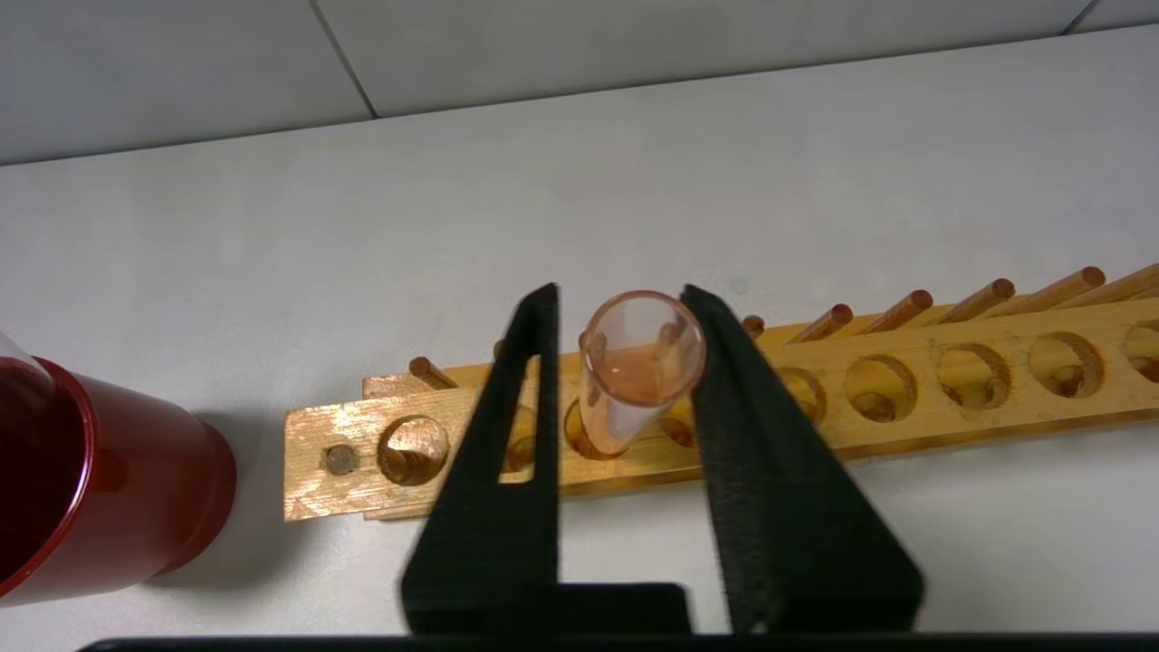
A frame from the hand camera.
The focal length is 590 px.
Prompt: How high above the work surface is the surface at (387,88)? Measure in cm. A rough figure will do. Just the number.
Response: 2

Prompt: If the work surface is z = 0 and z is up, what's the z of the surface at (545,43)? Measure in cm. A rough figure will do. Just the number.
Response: 4

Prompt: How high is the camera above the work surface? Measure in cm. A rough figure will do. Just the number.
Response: 28

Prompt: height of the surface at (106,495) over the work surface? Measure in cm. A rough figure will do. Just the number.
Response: 8

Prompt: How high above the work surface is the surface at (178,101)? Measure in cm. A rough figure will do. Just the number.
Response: 3

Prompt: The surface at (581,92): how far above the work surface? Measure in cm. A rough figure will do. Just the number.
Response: 0

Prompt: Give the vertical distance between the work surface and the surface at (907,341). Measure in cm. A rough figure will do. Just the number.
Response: 9

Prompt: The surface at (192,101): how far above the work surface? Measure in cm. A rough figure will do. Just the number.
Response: 3

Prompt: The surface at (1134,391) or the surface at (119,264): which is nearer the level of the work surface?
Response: surface at (119,264)

